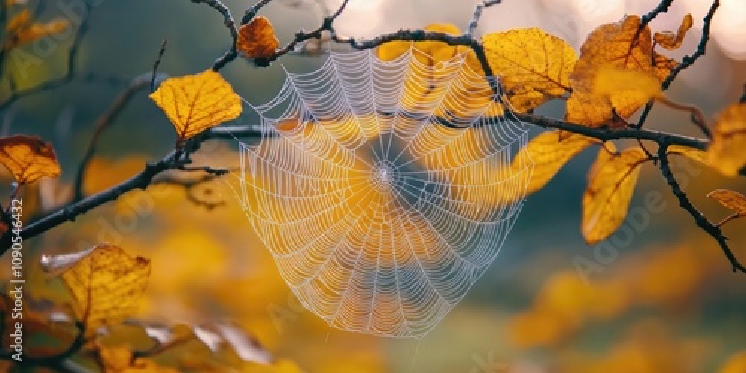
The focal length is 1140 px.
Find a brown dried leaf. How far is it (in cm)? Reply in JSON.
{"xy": [612, 60], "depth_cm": 76.8}
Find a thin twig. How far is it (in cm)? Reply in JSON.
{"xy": [615, 132], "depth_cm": 76.8}
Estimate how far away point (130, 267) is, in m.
0.840
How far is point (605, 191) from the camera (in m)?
0.870
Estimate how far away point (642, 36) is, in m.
0.772
